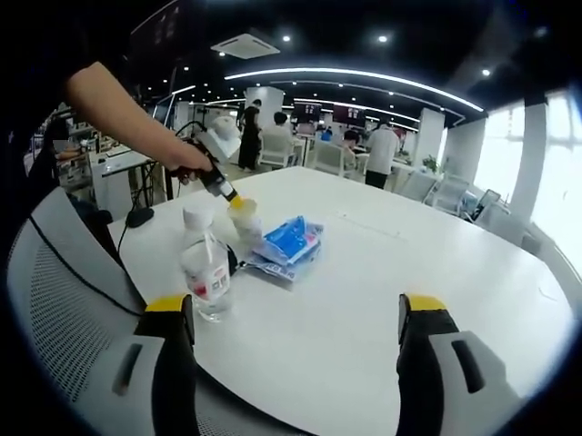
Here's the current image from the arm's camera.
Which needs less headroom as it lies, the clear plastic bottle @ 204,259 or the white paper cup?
The white paper cup.

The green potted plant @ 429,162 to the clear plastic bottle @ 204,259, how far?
About 381.2 centimeters.

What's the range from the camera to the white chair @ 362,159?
About 266.8 centimeters.

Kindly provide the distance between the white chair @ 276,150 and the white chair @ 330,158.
About 93.5 centimeters.

